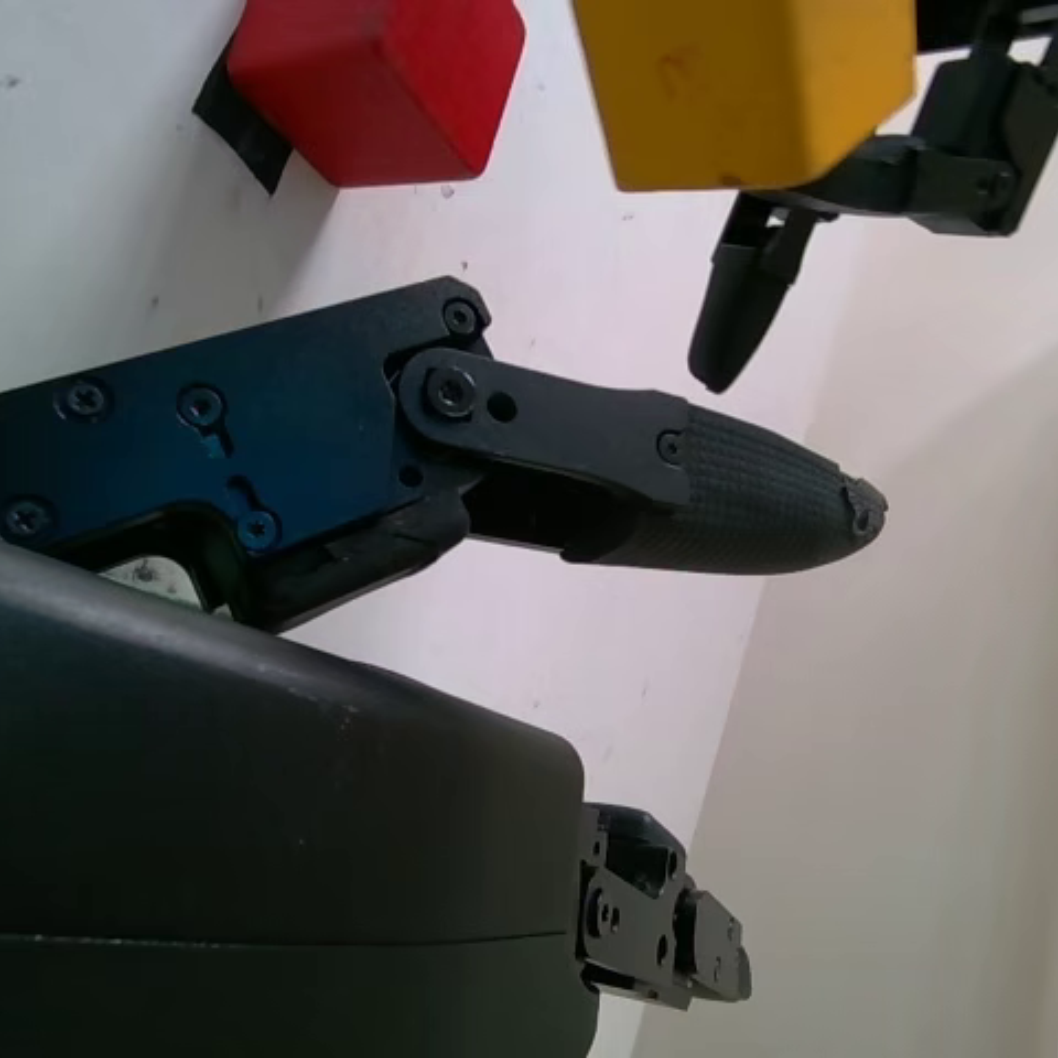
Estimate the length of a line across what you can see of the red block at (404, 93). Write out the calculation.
Actual span ≈ 6.3 cm
Opposite edges: (241, 93), (508, 93)
Apparent span = 508 - 241 = 267 px
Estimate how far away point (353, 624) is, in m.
0.280
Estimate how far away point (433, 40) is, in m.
0.186
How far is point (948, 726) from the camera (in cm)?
69.5
